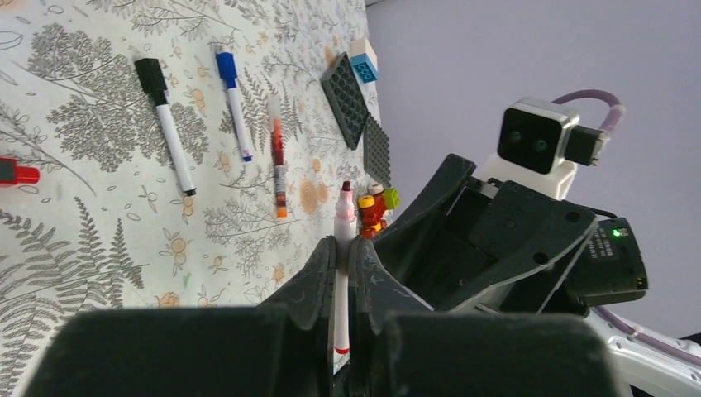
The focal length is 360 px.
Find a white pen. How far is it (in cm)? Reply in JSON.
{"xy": [150, 72], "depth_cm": 25.4}
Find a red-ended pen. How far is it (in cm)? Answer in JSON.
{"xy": [274, 99], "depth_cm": 41.6}
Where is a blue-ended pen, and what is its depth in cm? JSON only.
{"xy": [225, 55], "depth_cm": 33.4}
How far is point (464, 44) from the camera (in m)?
0.788
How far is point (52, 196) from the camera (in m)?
0.197
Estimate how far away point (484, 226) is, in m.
0.230
